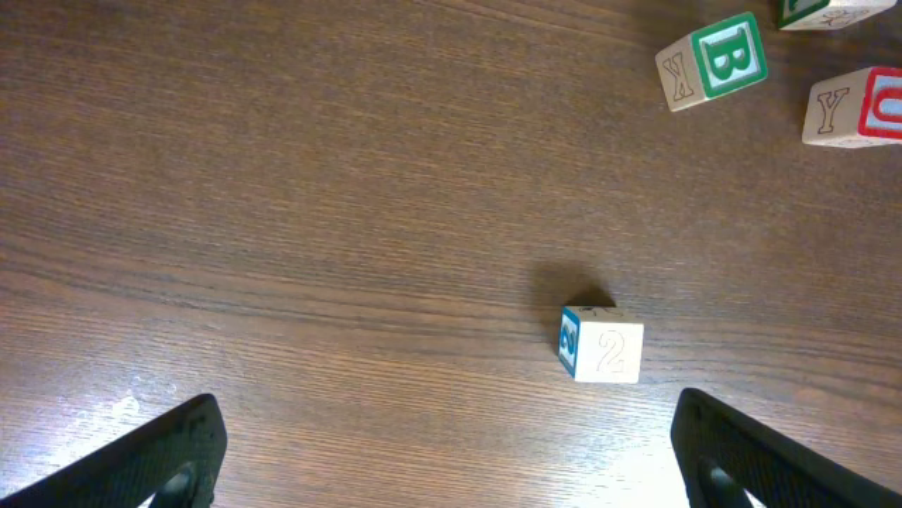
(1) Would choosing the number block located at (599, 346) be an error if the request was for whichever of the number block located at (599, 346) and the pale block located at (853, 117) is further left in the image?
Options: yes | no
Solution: no
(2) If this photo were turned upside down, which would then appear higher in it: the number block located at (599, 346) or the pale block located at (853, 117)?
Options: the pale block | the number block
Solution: the number block
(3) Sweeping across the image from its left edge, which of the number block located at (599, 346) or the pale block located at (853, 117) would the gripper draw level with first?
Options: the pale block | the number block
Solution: the number block
